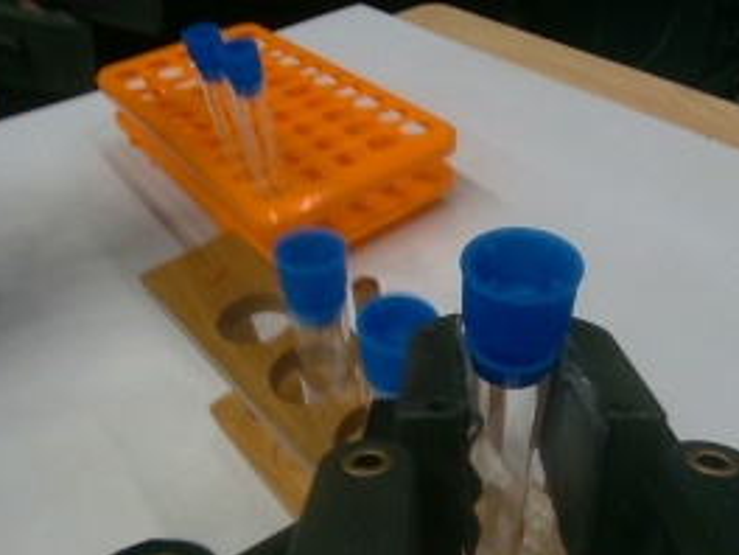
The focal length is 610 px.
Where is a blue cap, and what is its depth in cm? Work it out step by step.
Pixel: (522, 262)
Edge pixels: (522, 228), (522, 385)
Size in pixels = 385 − 228 = 157 px
True size ≈ 2.0 cm
Distance from the camera = focal length × true size / size in pixels = 610 × 2.0 / 157 = 7.8 cm
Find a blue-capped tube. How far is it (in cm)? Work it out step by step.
Pixel: (242, 49)
Edge pixels: (237, 39), (267, 196)
Size in pixels = √((267 − 237)² + (196 − 39)²) = 160 px
True size ≈ 6.9 cm
Distance from the camera = focal length × true size / size in pixels = 610 × 6.9 / 160 = 26.3 cm
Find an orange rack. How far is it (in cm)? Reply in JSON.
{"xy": [365, 144], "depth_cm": 32.4}
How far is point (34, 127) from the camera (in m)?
0.461
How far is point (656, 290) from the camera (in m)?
0.303
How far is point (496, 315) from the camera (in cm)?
7.0
